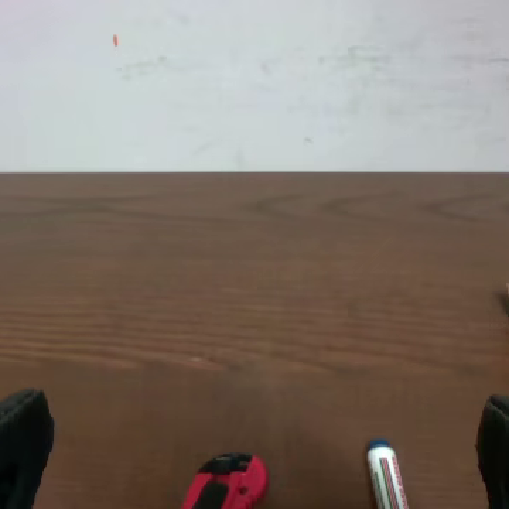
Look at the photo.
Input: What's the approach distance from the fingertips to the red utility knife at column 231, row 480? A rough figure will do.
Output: approximately 10 cm
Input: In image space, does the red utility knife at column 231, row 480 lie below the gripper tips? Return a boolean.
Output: true
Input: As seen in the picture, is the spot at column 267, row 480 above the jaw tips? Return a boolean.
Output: false
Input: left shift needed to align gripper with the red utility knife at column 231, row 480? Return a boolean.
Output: true
